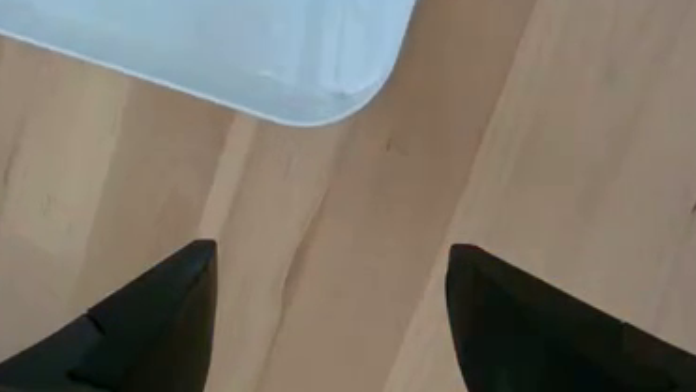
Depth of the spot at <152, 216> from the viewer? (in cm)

25.4

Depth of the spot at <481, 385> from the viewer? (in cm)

9.5

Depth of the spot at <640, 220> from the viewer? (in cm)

22.6

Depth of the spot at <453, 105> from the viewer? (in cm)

23.0

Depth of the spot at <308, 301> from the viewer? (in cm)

24.8

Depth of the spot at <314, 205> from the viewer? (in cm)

24.3

